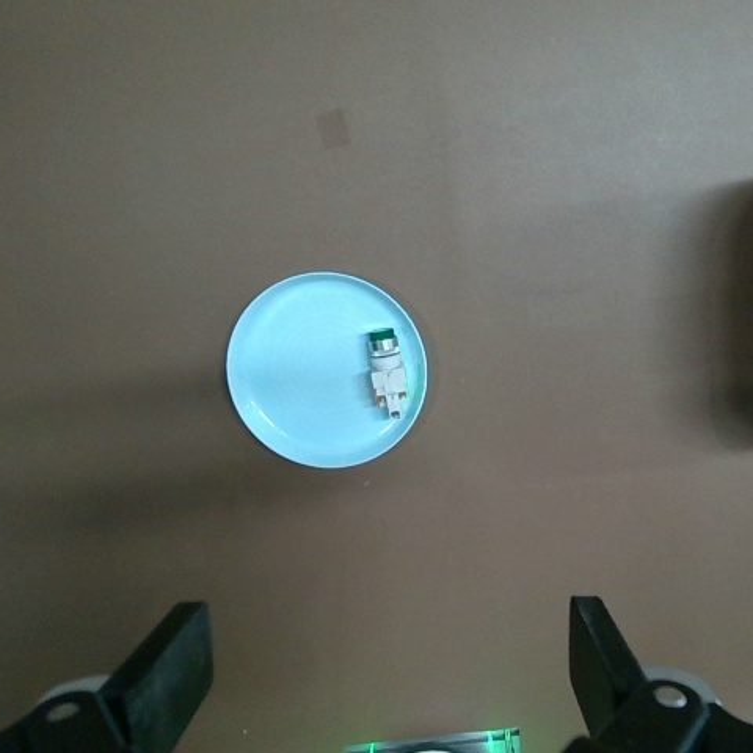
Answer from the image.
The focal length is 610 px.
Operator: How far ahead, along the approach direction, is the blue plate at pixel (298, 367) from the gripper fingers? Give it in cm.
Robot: 41.2 cm
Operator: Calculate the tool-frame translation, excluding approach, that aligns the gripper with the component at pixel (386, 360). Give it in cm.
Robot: Left 3.0 cm, up 4.9 cm
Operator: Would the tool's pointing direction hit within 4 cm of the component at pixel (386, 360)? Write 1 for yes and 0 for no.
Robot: 0
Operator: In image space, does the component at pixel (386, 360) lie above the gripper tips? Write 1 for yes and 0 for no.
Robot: 1
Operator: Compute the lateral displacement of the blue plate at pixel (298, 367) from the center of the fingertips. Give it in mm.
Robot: Left 115 mm
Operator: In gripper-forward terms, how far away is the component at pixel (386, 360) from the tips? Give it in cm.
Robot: 38.3 cm
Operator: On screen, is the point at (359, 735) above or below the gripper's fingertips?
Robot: Below
